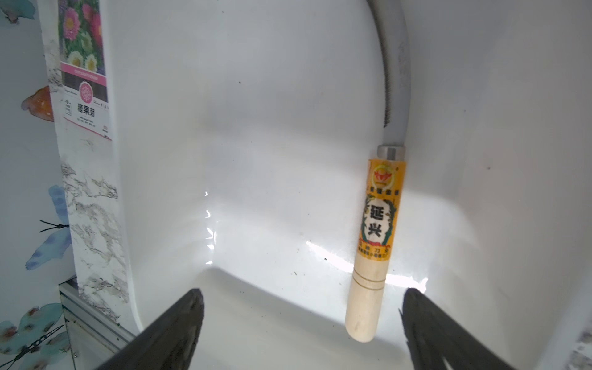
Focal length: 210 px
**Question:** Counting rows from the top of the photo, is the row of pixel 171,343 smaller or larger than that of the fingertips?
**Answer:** larger

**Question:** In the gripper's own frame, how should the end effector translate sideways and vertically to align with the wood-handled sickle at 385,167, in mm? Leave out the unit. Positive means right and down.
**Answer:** [54, -38]

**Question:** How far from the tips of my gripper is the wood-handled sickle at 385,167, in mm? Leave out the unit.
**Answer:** 89

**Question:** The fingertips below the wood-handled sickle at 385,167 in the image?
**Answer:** yes

